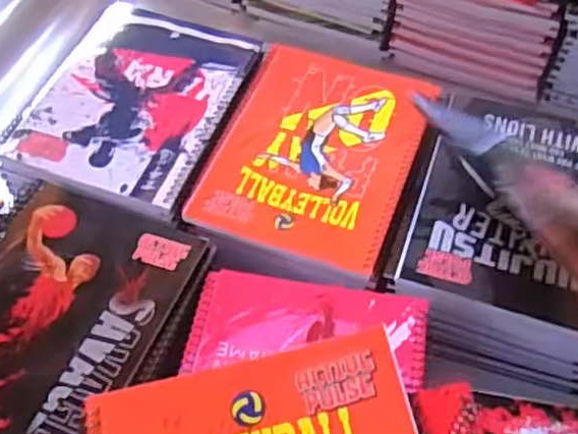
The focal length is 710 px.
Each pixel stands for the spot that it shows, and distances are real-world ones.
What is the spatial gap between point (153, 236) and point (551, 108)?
420mm

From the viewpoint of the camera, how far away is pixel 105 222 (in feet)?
1.723

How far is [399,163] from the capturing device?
0.556 m

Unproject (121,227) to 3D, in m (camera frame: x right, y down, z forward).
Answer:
(-0.123, 0.008, 0.524)

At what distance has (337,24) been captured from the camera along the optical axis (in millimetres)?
717

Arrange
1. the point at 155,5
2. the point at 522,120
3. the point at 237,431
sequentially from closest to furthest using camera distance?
the point at 237,431, the point at 522,120, the point at 155,5

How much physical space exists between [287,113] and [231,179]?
82 mm

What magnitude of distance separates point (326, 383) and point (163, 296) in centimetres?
18.7

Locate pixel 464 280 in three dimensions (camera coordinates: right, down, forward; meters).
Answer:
(0.125, 0.045, 0.498)

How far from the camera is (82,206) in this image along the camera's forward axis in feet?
1.746

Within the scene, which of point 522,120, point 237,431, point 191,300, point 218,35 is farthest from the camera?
point 218,35

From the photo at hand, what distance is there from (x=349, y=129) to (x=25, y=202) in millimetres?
258

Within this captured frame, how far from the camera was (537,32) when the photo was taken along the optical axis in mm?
653

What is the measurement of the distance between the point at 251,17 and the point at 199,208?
30.6cm

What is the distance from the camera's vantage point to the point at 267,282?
50.3 centimetres

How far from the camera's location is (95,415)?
1.102ft

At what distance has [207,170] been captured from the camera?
55.3 cm

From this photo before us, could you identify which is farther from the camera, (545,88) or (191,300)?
(545,88)

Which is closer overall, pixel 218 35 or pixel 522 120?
pixel 522 120

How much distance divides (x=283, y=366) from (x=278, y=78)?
324 millimetres

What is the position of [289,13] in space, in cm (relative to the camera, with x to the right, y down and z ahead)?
(0.1, -21.2, 73.3)

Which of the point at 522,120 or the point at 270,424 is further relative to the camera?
the point at 522,120

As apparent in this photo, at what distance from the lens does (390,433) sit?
32.1 centimetres
